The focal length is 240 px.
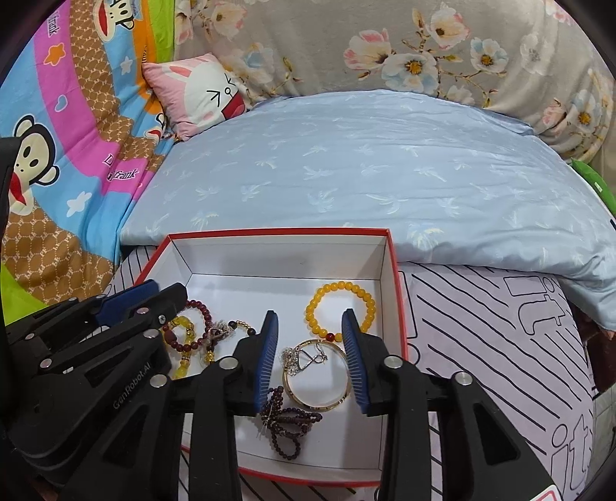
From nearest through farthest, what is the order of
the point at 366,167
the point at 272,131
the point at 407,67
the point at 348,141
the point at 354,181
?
the point at 354,181
the point at 366,167
the point at 348,141
the point at 272,131
the point at 407,67

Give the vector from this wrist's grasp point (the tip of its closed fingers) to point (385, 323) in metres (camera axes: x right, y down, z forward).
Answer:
(0.062, 0.017, 0.058)

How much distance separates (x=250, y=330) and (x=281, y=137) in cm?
43.2

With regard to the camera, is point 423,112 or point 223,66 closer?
point 423,112

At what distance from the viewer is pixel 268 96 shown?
819mm

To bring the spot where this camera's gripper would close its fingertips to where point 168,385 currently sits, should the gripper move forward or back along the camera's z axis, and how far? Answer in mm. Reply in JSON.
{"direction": "back", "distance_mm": 67}

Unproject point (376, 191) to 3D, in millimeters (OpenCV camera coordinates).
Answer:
(86, -87, 289)

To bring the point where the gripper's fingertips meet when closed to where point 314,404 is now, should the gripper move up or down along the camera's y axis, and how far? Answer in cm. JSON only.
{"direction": "down", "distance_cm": 7.4}

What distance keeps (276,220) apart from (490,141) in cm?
62.5

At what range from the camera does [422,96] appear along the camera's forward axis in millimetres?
675

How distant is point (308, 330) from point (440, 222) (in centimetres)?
17.9

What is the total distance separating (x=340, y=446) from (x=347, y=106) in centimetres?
81.7

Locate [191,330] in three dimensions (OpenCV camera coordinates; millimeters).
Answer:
(-117, 71, 210)

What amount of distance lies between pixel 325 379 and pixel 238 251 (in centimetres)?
14.5

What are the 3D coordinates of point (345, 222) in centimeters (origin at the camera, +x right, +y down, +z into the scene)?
(3.9, -4.0, 25.4)

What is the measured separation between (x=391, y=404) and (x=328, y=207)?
0.781 feet

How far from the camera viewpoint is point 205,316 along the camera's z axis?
0.722 ft

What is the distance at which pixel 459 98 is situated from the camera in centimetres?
64.2

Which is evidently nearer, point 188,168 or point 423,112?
point 188,168

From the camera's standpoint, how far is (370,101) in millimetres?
669

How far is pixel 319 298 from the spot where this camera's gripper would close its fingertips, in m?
0.096

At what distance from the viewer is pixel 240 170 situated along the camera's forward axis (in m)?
0.376

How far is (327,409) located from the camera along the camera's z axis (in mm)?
154

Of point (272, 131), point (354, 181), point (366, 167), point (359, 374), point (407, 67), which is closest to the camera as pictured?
point (359, 374)

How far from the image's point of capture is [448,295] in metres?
0.208

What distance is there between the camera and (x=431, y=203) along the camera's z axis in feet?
0.849

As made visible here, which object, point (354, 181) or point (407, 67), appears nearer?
point (354, 181)
